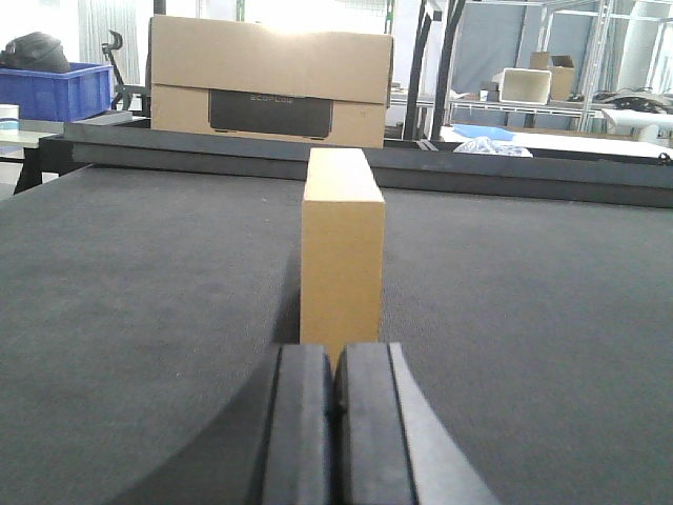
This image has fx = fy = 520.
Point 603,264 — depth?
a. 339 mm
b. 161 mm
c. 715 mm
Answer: c
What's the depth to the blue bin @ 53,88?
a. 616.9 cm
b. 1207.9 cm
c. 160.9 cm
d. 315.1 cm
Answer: c
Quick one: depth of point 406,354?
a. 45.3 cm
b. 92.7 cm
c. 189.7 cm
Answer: a
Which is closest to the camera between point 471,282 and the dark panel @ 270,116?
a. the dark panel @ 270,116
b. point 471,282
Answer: b
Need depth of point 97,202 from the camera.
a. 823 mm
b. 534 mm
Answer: a
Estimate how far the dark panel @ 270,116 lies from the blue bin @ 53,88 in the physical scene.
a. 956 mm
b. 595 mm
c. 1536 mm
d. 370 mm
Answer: a
